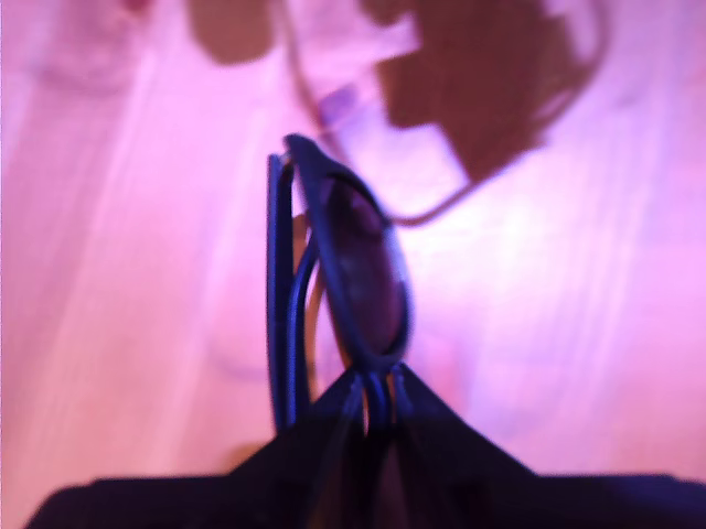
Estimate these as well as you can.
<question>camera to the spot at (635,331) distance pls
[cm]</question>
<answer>Roughly 16.6 cm.</answer>
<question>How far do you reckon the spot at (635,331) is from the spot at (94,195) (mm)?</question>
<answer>Roughly 181 mm.</answer>
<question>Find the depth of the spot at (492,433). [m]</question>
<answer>Roughly 0.158 m.</answer>
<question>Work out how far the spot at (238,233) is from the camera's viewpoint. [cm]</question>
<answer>Roughly 16.1 cm.</answer>
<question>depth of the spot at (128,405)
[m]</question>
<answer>Roughly 0.152 m.</answer>
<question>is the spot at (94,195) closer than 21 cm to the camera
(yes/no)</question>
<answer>Yes.</answer>
